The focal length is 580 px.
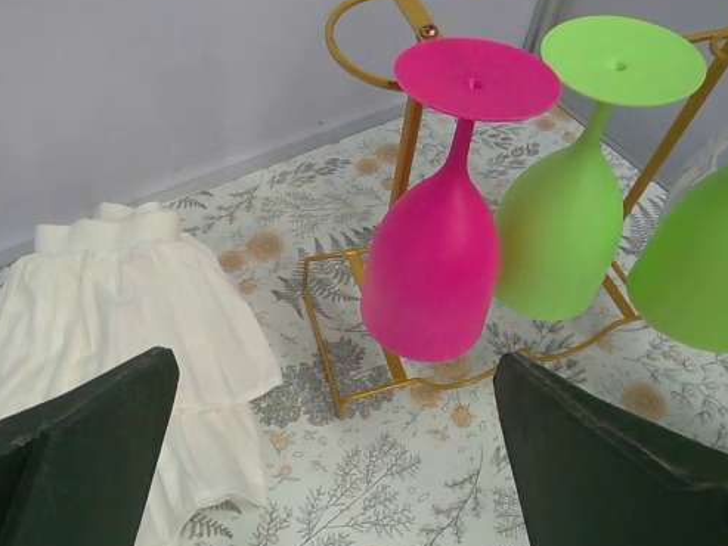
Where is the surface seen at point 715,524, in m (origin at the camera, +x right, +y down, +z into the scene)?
(0.038, 0.028, 0.063)

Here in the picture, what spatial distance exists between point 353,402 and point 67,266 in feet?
0.977

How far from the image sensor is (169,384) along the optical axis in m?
0.145

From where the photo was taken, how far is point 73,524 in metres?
0.093

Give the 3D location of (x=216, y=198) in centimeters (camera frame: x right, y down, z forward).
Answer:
(-17.4, -8.7, 67.3)

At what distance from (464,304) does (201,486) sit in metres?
0.236

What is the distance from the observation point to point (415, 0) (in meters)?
0.309

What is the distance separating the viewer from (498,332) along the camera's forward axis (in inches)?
22.80

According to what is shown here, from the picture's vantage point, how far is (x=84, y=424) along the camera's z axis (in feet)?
0.318

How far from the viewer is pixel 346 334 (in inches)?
22.40

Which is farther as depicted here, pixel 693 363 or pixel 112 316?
pixel 693 363

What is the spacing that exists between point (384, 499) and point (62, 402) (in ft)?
1.346

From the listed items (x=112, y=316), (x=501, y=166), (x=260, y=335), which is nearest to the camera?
(x=112, y=316)

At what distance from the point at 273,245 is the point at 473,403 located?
0.271 metres

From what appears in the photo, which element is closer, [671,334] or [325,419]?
[671,334]

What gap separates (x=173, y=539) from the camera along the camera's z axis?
425 millimetres

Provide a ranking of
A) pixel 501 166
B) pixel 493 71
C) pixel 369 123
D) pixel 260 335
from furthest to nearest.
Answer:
1. pixel 369 123
2. pixel 501 166
3. pixel 260 335
4. pixel 493 71

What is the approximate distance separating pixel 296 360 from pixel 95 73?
1.109 ft

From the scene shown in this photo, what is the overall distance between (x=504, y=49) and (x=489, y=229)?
0.092m

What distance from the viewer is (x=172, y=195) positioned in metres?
0.675

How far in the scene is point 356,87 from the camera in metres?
0.760

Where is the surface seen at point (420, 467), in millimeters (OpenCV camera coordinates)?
(48, 167, 490)

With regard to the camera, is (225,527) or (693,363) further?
(693,363)
